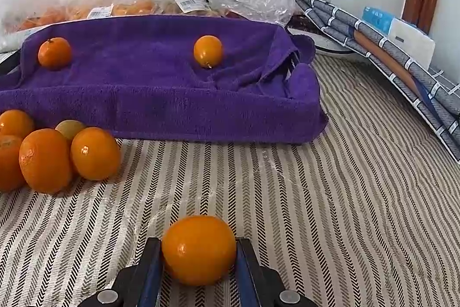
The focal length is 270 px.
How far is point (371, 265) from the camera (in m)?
0.12
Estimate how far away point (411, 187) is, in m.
0.16
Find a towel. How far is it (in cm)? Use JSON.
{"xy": [131, 90], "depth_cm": 16.8}
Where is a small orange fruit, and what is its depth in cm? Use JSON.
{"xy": [199, 246], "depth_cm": 10.4}
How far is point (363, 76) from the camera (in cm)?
29.7
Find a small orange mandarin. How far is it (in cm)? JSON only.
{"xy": [13, 122], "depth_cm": 16.6}
